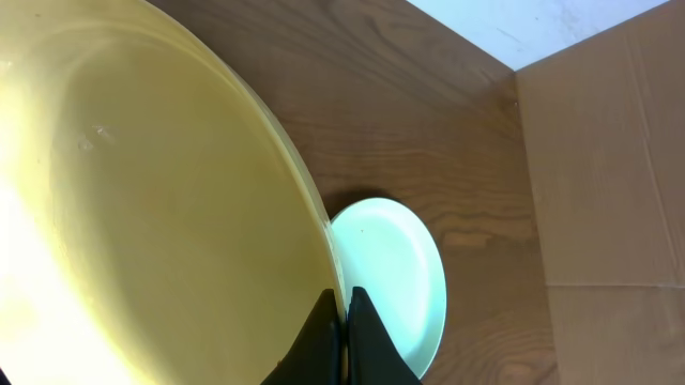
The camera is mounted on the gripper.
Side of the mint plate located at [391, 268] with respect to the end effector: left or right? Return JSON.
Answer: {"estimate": "right"}
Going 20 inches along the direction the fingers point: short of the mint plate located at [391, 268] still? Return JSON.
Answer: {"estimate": false}
